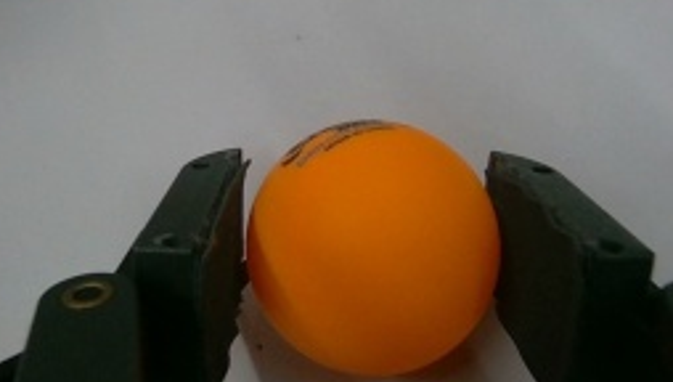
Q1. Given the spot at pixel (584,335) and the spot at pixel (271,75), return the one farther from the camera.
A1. The spot at pixel (271,75) is deeper.

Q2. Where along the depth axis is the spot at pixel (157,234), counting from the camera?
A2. Maybe 7.0 cm.

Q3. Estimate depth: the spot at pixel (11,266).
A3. 11.6 cm, roughly.

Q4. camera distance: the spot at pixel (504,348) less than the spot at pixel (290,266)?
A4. No

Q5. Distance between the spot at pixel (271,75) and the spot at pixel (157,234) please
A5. My estimate is 7.4 cm.

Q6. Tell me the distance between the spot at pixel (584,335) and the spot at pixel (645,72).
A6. Roughly 8.8 cm.

